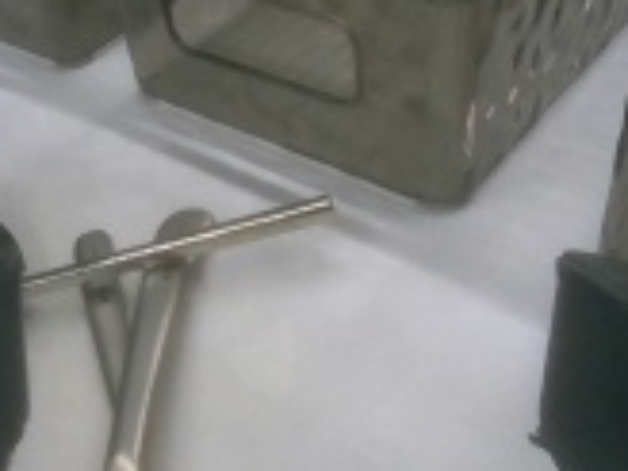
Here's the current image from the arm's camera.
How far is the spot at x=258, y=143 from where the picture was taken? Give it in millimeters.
313 mm
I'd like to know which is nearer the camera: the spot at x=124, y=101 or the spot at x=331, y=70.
The spot at x=331, y=70
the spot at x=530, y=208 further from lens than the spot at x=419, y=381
Yes
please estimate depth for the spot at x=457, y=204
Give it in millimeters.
281 mm
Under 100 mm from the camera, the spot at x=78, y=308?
No
